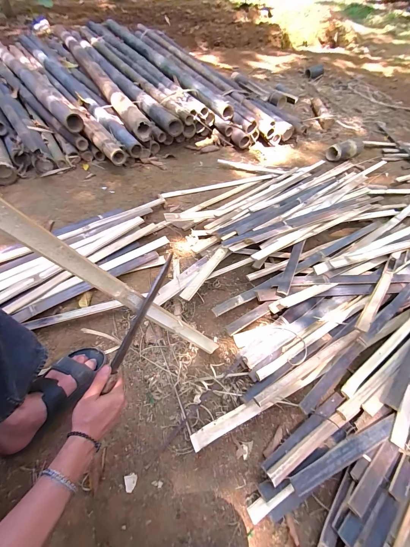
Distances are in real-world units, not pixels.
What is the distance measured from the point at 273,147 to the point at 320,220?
0.790 metres

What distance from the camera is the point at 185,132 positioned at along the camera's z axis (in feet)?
4.458

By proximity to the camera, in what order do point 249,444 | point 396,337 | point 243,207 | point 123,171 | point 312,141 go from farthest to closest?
point 312,141, point 123,171, point 243,207, point 396,337, point 249,444

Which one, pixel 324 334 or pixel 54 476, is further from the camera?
pixel 324 334

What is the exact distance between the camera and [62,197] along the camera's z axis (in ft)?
3.681

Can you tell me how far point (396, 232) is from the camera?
105.7 cm

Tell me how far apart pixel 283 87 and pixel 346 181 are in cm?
157.1

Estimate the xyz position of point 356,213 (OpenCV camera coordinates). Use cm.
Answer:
(64.1, -25.4, 106.2)

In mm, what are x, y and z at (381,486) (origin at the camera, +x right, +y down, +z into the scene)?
(353, 425, 502)

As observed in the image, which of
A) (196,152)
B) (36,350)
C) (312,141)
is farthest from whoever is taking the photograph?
(312,141)

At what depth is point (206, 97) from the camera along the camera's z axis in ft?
4.877

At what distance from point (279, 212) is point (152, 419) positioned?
0.841 meters

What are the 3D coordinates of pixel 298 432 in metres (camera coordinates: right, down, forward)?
(0.213, 0.360, 0.571)

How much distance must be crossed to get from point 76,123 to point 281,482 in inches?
61.98

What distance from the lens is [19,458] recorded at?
54.6 centimetres

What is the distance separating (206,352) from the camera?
27.68 inches

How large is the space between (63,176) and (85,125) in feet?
0.928

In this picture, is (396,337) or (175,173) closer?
(396,337)

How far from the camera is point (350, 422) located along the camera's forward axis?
579mm

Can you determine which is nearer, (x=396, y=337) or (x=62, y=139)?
(x=396, y=337)

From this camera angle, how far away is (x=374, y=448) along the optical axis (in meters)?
0.526

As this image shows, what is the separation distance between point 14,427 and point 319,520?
2.062 feet

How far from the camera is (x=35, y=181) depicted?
1.195m
